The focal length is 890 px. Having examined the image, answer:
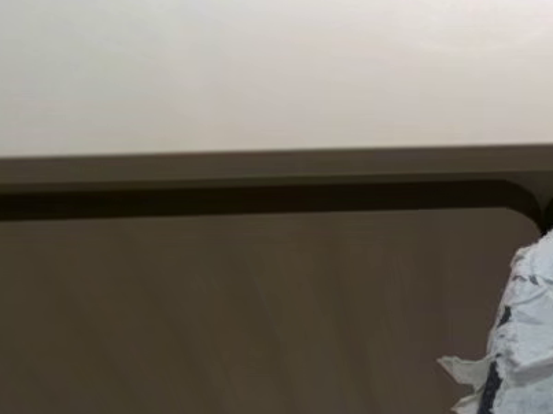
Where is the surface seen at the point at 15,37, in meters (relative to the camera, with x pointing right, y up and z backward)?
(-0.110, 0.073, -0.452)

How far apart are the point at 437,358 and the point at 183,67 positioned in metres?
0.20

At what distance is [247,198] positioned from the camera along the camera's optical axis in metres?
0.41

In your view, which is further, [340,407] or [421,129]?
[340,407]

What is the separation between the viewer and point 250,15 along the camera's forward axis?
433mm

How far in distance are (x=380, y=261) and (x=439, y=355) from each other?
86mm

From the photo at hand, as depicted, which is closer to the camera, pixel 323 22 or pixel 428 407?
pixel 323 22

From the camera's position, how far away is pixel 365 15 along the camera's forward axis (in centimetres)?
41.9

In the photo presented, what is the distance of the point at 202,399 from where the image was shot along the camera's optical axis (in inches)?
21.24

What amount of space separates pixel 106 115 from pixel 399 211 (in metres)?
0.13

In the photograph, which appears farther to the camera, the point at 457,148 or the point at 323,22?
the point at 323,22

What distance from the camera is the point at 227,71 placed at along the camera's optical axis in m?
0.41

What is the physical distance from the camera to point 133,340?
49.9 centimetres

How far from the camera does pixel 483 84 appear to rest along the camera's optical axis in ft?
1.24

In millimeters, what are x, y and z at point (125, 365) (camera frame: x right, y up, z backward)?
(-79, -88, -520)

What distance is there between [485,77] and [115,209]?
0.558ft

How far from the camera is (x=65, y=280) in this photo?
46.3 centimetres

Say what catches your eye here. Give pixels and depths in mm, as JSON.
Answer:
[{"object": "cabinet", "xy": [113, 390], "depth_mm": 542}]
